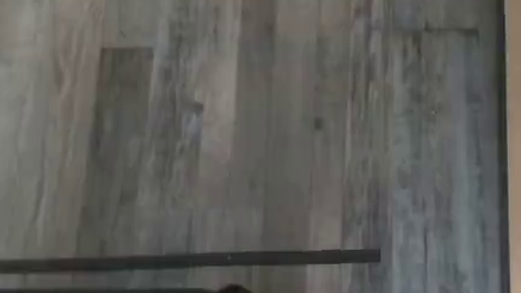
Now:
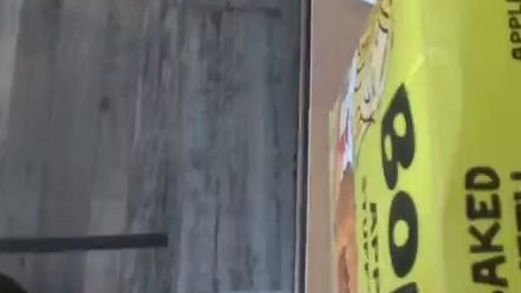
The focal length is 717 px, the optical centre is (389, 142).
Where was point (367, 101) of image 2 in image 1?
out of view
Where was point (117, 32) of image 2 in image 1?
[326, 56]
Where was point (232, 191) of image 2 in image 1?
[438, 210]
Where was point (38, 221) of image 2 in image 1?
[263, 235]
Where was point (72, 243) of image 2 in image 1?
[293, 257]
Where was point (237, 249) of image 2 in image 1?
[445, 267]
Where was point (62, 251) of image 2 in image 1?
[285, 265]
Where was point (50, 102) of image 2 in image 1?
[269, 123]
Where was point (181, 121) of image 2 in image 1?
[387, 141]
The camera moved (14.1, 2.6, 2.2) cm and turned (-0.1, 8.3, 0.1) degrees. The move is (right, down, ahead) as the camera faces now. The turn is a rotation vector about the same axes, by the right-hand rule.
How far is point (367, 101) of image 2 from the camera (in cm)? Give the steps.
In image 1: out of view, so can't triangulate
Estimated depth ≈ 19.5 cm
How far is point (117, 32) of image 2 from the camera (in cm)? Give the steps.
In image 1: (326, 56)
Lens distortion: small
Without the rotation = (326, 56) rotated by (0.1, -8.3, -0.1) degrees = (219, 53)
Parallax in x = 219 - 117 = 102 px
Pixels from centre = 219 - 389 = -170 px
Depth = (focal length × move right - pixels from centre × move ahead) / parallax = (717 × 14.1 - (-170) × 2.2) / 102 = (10109.7 - (-374)) / 102 = 10483.7 / 102 = 102.8 cm
